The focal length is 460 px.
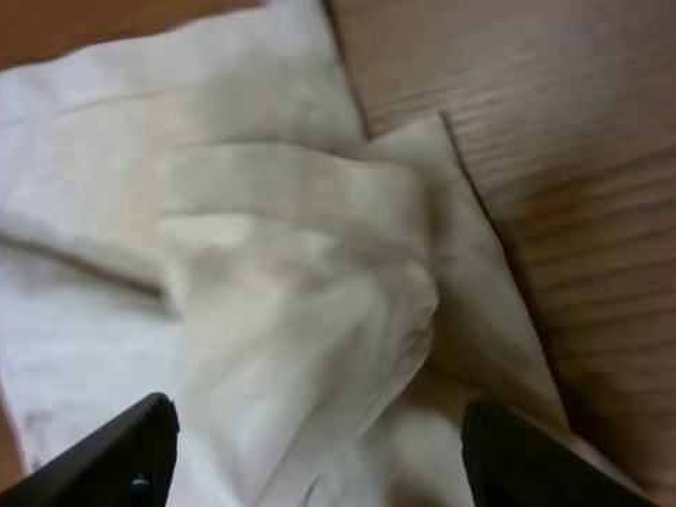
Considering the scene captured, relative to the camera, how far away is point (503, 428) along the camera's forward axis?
0.077 m

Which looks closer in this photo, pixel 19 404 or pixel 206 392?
pixel 206 392

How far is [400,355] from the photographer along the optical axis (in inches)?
6.91

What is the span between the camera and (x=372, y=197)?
17.9cm

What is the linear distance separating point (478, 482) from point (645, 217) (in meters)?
0.133

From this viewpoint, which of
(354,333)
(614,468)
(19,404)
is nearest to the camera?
(354,333)

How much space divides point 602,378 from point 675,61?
12.0 centimetres

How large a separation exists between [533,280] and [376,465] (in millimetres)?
97

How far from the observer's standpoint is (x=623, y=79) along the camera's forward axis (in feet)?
0.543

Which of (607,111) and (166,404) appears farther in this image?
(607,111)

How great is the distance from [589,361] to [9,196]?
0.343 meters

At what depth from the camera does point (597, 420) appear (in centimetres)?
19.1

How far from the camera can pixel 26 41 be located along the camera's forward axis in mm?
258

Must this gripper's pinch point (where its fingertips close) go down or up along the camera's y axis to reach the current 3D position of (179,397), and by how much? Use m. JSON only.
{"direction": "down", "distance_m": 0.026}

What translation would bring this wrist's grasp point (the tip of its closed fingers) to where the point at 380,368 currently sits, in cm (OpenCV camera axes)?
(2.0, 0.9, 7.8)

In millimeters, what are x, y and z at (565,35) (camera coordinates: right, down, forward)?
(83, -79, 169)

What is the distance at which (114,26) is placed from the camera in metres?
0.235

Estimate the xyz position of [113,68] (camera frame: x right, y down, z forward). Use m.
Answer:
(-0.122, -0.100, 0.240)

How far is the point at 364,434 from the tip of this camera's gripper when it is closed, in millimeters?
95

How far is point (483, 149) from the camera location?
186 mm

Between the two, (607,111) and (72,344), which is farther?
(72,344)

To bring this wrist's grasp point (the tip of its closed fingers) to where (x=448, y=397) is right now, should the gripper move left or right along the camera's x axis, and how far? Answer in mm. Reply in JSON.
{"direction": "right", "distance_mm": 50}

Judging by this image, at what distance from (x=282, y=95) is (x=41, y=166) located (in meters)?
0.171

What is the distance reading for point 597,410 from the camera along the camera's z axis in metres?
0.191

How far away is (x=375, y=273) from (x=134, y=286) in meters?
0.165

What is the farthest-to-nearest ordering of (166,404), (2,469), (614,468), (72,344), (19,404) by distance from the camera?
(2,469)
(19,404)
(72,344)
(614,468)
(166,404)

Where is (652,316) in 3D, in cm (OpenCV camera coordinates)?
(11.9, 2.4, 17.7)
